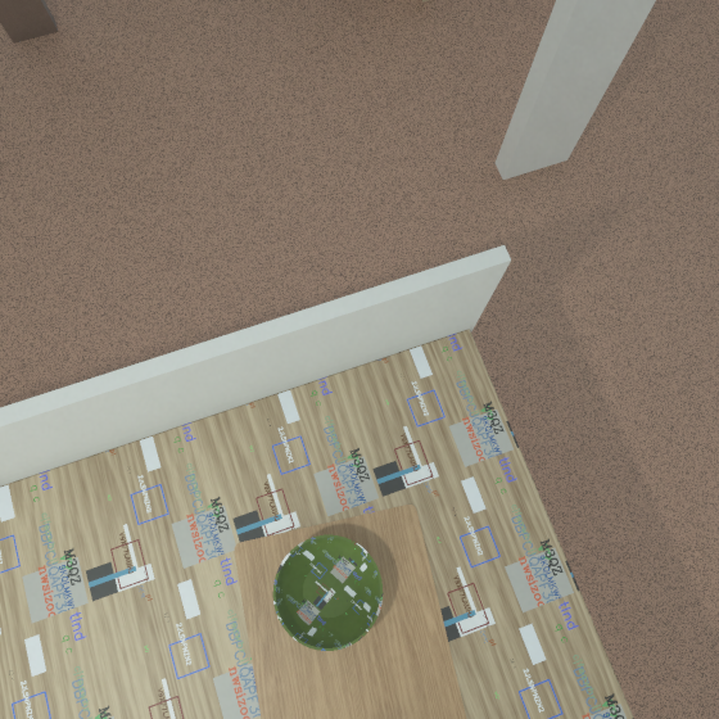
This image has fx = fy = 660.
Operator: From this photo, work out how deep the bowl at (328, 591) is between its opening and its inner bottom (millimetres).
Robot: Around 42 mm
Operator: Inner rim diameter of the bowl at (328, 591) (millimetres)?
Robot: Around 127 mm
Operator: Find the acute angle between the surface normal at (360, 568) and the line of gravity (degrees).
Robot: Around 47 deg
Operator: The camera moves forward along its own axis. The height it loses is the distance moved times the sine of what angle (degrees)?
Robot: Around 73 deg
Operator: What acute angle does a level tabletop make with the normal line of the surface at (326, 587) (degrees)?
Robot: Around 90 deg
